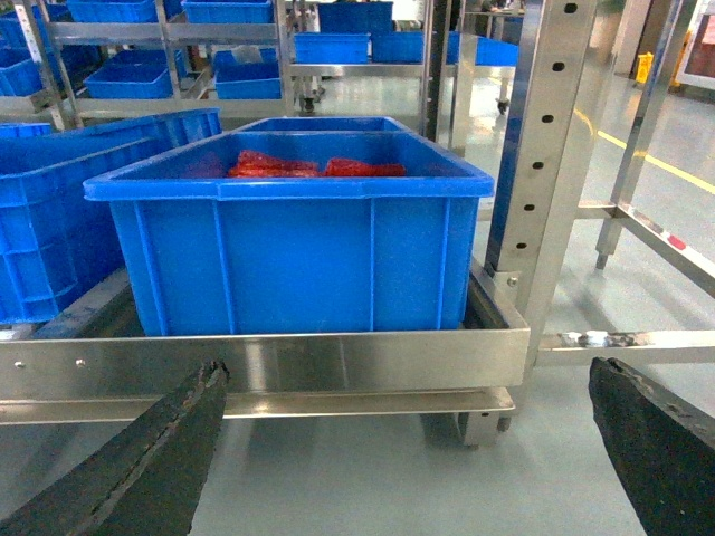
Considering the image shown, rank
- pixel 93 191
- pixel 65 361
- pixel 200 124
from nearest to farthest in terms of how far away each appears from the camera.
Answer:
pixel 93 191 < pixel 65 361 < pixel 200 124

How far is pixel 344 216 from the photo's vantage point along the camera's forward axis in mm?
398

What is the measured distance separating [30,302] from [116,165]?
25.2 centimetres

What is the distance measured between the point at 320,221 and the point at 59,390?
0.322 m

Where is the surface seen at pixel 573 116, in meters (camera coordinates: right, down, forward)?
(0.239, -0.186, 0.513)

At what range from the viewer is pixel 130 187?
1.218 ft

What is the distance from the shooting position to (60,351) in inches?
17.01

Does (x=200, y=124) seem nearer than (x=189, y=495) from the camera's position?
No

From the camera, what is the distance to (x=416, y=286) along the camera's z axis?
1.434 ft

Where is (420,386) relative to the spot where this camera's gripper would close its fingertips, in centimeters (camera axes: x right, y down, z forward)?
(4.9, 9.1, 37.2)

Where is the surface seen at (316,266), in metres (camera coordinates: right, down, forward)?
(-0.045, -0.011, 0.420)

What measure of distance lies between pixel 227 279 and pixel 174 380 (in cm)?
12.6

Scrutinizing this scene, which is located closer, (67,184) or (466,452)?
(67,184)

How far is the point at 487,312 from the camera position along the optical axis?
498 millimetres

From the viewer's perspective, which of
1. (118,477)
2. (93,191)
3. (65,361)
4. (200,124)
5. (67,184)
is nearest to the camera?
(118,477)

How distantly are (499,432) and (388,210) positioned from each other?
0.565 m

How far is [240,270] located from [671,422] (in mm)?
381

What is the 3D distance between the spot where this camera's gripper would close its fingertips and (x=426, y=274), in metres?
0.335

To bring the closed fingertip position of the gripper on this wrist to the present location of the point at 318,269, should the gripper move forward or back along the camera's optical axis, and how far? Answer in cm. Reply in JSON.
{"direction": "forward", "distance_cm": 32.1}

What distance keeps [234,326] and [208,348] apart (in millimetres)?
33

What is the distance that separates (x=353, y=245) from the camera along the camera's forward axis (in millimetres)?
412

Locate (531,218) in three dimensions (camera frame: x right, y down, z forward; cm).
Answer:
(19.6, -7.1, 53.1)

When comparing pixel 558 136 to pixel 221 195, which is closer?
pixel 221 195

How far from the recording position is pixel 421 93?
3.609ft

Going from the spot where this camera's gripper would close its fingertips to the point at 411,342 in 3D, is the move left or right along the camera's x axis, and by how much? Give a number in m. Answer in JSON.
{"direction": "right", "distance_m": 0.037}

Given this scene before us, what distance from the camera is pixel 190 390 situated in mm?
85

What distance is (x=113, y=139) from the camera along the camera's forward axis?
0.816 metres
